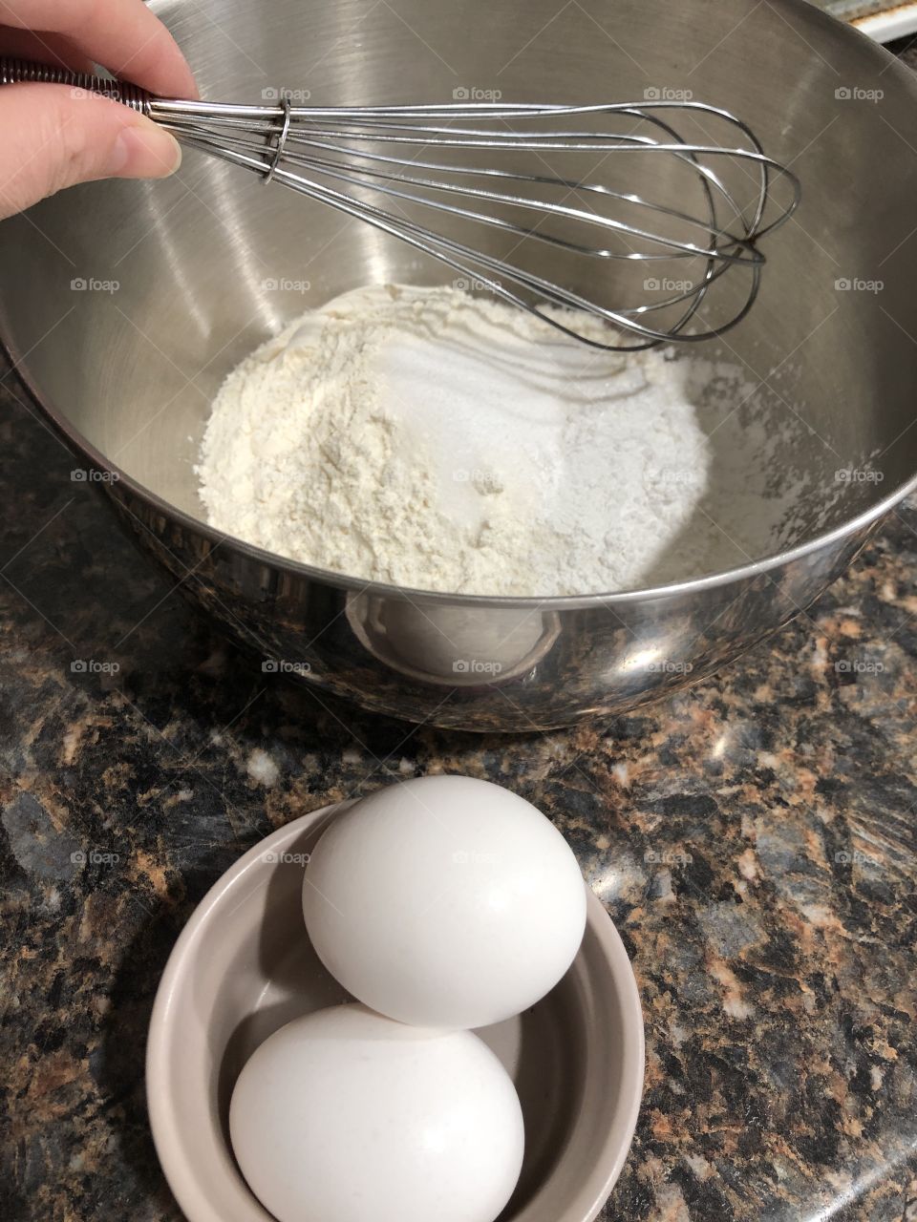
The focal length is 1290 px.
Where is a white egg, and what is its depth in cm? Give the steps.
Position in the image: (444, 901)
Opposite edges: (305, 881), (584, 920)
Size in pixels = √((584 - 305)² + (920 - 881)²) = 282 px
True size ≈ 5.1 cm
Distance from the camera = focal length · true size / size in pixels = 1290 · 5.1 / 282 = 23.3 cm
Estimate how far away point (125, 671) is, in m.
0.305
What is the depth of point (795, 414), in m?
0.340
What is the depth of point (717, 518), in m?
0.325
